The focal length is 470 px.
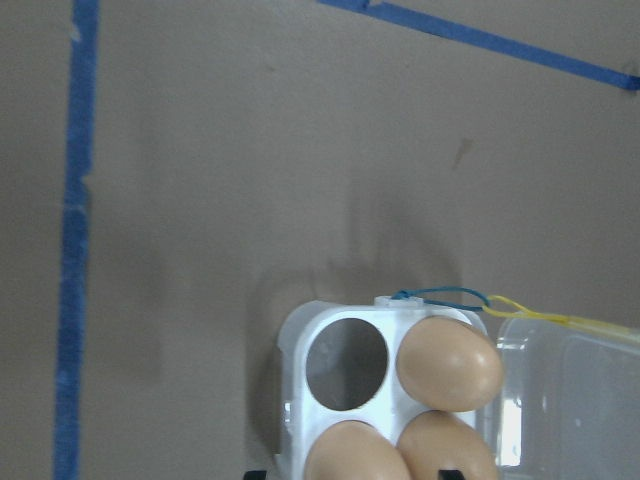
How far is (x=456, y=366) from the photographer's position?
0.656 ft

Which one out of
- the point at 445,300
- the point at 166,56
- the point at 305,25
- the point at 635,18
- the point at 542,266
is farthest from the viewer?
the point at 635,18

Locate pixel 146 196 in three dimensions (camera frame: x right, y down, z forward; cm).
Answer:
(-7.7, -2.0, 20.6)

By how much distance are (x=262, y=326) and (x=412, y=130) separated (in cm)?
13.3

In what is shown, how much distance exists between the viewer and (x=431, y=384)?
0.204m

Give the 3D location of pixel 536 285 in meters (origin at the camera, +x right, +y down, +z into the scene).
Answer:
(0.136, 0.027, 0.294)

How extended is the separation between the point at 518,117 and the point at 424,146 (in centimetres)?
7.2

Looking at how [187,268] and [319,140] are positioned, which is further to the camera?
[319,140]

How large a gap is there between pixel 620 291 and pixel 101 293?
328 millimetres

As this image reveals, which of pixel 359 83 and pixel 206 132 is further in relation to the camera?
pixel 359 83

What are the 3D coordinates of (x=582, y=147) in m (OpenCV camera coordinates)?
(0.172, -0.063, 0.306)

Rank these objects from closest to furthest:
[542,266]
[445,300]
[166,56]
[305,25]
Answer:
[166,56]
[305,25]
[445,300]
[542,266]

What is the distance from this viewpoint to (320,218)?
23.7cm

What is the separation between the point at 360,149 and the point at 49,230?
150 mm

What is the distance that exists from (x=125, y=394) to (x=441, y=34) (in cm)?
24.7

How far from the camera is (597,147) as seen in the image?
311 millimetres

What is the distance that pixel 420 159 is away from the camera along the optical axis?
0.259 metres

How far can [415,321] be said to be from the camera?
8.66 inches

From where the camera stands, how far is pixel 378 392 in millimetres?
214

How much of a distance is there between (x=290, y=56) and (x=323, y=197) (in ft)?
0.233

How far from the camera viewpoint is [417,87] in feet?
0.842

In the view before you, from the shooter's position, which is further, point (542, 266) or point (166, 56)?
point (542, 266)

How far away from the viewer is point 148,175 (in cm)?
20.6
